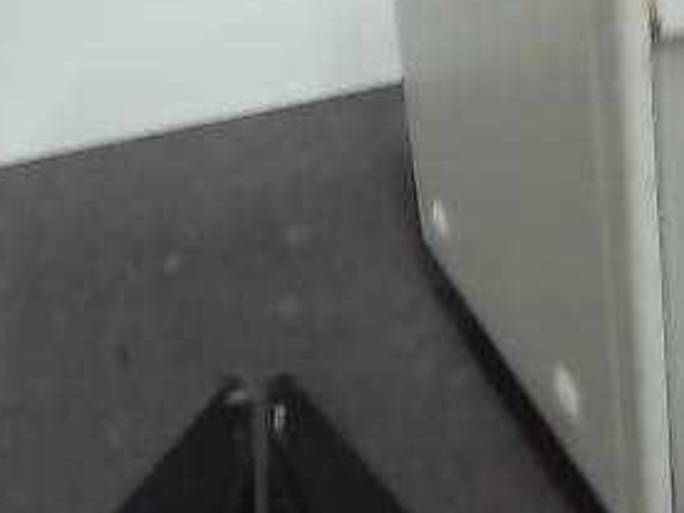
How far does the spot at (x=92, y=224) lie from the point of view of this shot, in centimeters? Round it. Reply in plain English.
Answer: The camera is separated from the spot at (x=92, y=224) by 63 centimeters.
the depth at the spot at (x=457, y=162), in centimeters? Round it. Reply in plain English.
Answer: Along the camera's viewing axis, the spot at (x=457, y=162) is 40 centimeters out.
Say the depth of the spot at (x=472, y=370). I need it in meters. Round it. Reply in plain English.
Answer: The camera is separated from the spot at (x=472, y=370) by 0.45 meters.
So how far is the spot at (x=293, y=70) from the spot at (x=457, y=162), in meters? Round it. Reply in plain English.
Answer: Measured in 3D, the distance from the spot at (x=293, y=70) to the spot at (x=457, y=162) is 0.37 meters.
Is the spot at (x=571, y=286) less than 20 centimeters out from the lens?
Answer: no
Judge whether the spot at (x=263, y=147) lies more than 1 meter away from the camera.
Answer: no
